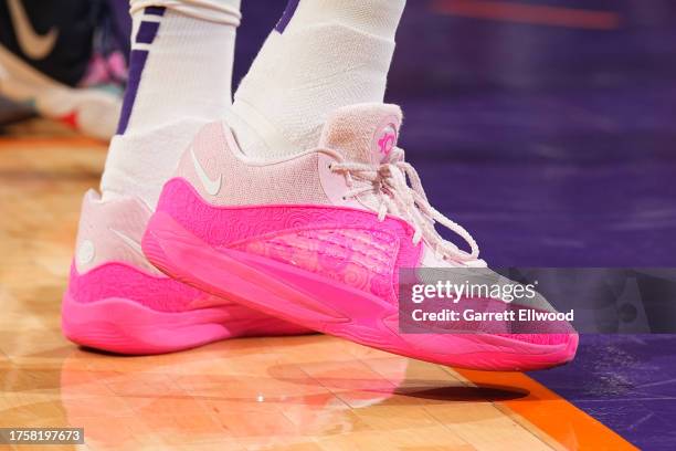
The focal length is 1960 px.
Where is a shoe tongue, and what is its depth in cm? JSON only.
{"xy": [362, 132], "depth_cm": 141.9}
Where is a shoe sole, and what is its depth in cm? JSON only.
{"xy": [330, 304], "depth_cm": 139.8}
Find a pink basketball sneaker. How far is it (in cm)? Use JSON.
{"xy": [325, 240], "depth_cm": 140.8}
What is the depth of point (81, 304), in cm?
151.4
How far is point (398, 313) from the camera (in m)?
1.394
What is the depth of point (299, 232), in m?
1.411
